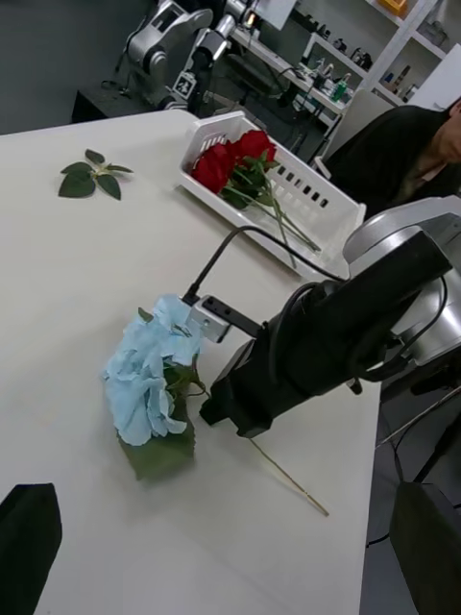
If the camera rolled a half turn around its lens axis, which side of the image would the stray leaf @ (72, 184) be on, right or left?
right
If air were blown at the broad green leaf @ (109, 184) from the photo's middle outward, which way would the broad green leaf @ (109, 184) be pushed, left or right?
left
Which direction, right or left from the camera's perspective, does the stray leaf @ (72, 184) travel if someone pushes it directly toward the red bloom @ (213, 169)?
right
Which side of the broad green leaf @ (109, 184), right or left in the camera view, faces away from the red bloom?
left
